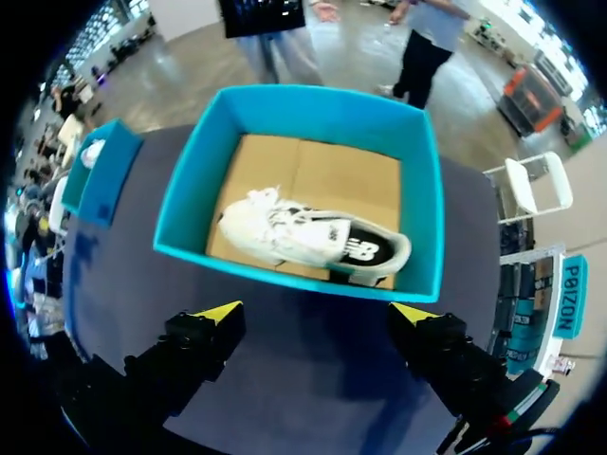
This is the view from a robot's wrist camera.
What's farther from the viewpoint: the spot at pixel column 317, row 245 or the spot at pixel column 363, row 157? spot at pixel column 363, row 157
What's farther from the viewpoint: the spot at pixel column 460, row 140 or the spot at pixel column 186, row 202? spot at pixel column 460, row 140
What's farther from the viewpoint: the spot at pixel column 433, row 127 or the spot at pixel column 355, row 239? spot at pixel column 433, row 127
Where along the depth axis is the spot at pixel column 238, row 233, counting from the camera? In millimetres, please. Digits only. 281
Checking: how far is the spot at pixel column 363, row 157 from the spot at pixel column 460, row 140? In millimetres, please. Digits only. 1772
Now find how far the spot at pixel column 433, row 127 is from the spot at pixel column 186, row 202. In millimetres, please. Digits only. 1923
